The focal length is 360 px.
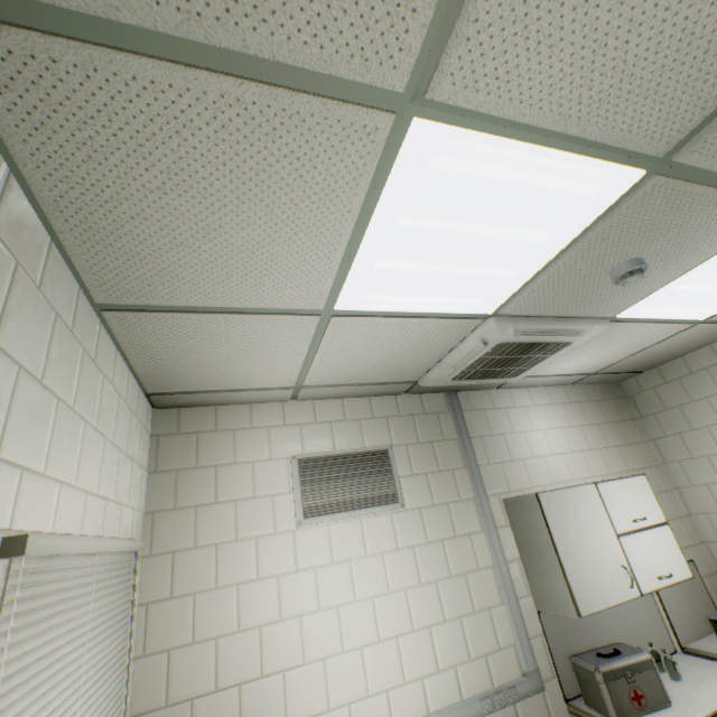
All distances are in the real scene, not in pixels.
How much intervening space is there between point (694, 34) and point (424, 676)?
326cm

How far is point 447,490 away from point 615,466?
6.39 ft

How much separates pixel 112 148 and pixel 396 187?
2.63ft

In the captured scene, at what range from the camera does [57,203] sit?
3.40 ft

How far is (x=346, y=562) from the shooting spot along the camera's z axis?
2.50m

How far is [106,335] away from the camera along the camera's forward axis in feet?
5.44

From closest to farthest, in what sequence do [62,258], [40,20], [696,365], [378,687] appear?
[40,20], [62,258], [378,687], [696,365]

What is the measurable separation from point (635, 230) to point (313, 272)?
4.76 feet

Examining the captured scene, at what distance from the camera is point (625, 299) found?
223 centimetres

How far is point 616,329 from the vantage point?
2.66 m

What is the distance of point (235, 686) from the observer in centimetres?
205

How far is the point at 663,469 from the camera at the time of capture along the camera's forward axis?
3.76 m

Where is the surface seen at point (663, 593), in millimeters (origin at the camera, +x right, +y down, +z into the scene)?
(2645, 2033, 3105)

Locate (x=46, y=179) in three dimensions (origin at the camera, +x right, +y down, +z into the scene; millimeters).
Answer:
(-845, -484, 971)

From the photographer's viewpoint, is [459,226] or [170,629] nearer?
[459,226]

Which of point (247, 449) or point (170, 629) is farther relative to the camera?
point (247, 449)

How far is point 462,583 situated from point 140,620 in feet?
6.95

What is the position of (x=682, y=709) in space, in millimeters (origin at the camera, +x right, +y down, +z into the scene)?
(2007, 2174, 2219)

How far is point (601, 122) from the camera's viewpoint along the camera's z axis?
1092mm

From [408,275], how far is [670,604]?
3782mm

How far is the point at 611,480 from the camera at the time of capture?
9.76 ft

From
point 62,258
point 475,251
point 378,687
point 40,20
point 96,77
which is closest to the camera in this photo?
point 40,20

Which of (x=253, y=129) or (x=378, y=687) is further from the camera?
(x=378, y=687)
